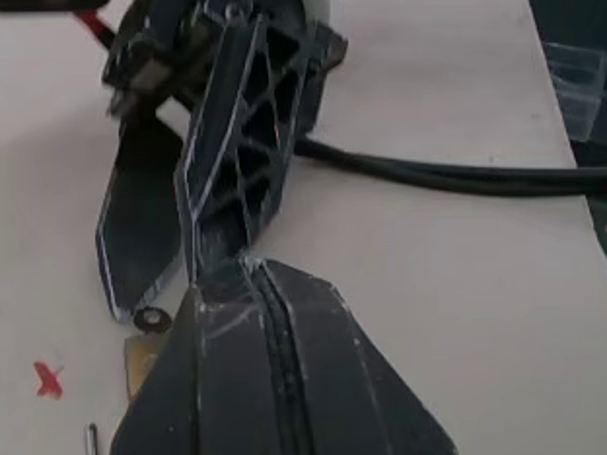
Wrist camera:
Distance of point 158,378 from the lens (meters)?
0.071

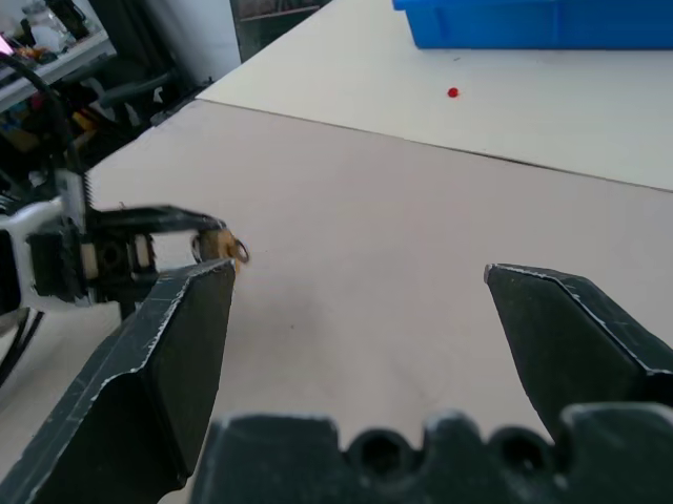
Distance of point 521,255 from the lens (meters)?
0.247

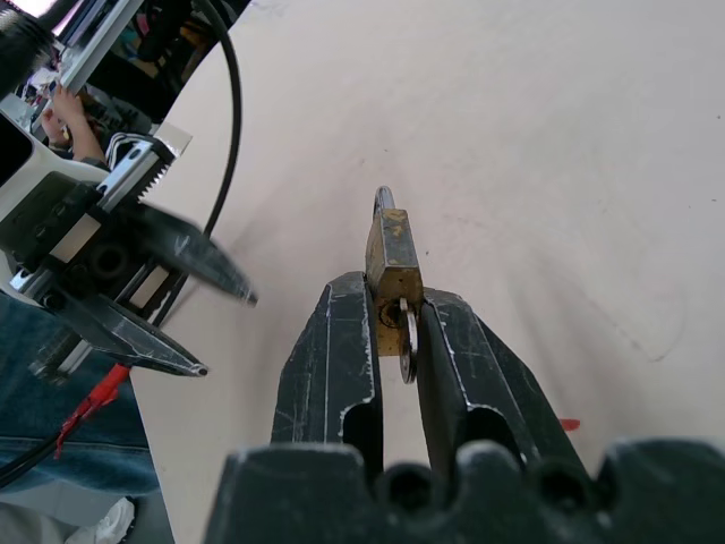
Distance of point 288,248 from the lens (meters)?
0.278

